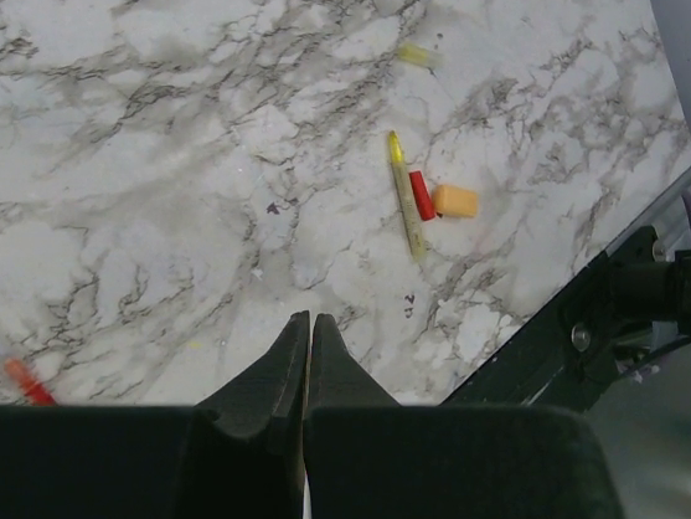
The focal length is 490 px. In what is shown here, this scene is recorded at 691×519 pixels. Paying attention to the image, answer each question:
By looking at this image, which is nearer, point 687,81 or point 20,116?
point 20,116

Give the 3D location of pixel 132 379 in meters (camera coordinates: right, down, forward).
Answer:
(-0.128, 0.072, 0.287)

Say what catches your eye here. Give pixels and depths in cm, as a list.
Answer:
- marble worktop (122,145): 28.9 cm
- orange cap (454,200): 40.3 cm
- red pen (27,381): 25.2 cm
- stubby red cap (421,195): 39.9 cm

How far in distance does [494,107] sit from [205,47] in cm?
27.1

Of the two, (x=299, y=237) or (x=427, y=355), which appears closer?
(x=299, y=237)

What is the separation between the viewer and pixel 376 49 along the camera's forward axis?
1.279 feet

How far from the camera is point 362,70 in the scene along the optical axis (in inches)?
15.06

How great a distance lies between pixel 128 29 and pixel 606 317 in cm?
51.2

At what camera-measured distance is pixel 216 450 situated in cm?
4.3

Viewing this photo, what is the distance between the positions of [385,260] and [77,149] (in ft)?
0.739

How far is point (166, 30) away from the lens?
0.305m

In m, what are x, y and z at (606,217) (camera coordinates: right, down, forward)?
(0.291, -0.046, 0.545)

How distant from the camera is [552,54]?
19.96 inches

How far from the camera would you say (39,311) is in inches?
10.36

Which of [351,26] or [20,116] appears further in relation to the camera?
[351,26]

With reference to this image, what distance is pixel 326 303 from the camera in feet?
1.173

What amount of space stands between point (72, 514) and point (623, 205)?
2.088 ft

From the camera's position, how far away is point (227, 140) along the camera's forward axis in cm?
32.3
